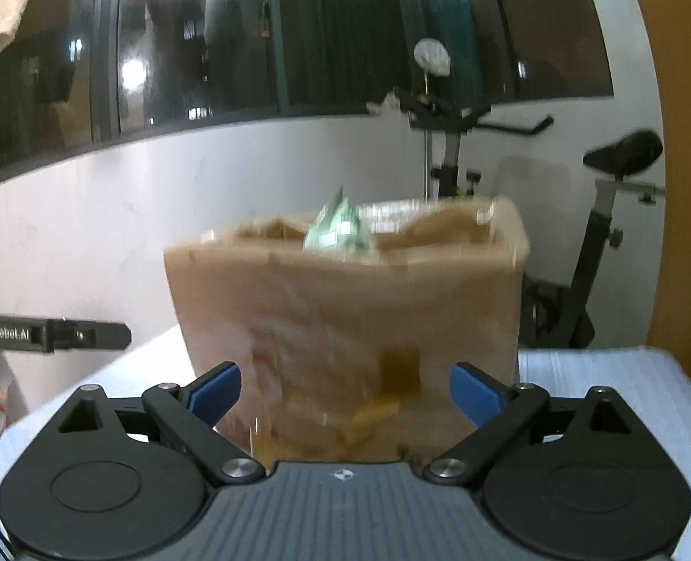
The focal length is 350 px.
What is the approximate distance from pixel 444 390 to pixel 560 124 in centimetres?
115.1

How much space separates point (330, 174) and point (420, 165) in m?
0.456

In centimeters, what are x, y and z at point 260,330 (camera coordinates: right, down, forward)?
(-6.4, 3.7, 26.1)

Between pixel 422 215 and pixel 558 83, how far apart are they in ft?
3.628

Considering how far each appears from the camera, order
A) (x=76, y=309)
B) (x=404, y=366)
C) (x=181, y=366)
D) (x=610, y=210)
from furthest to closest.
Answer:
1. (x=76, y=309)
2. (x=610, y=210)
3. (x=181, y=366)
4. (x=404, y=366)

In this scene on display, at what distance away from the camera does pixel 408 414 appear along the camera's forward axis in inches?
8.92

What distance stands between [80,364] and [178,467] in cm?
128.4

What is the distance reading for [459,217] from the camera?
354mm

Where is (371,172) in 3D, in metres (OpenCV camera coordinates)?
(0.106, -0.442, 1.407)

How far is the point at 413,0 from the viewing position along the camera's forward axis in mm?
1382

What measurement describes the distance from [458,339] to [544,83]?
131.8 centimetres

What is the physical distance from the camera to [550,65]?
968mm

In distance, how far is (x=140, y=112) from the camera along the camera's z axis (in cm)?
104.6

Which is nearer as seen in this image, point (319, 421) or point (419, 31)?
point (319, 421)

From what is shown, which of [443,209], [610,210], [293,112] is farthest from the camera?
[293,112]

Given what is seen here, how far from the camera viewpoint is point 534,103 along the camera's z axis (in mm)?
1009

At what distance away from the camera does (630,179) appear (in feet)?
2.124

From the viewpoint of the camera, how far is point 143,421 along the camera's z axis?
74 millimetres

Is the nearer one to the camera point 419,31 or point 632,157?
point 632,157

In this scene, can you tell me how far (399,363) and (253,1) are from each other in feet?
5.279

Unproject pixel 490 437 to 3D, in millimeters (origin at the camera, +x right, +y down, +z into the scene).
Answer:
(31, 33, 65)

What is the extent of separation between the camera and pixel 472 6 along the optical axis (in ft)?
3.991
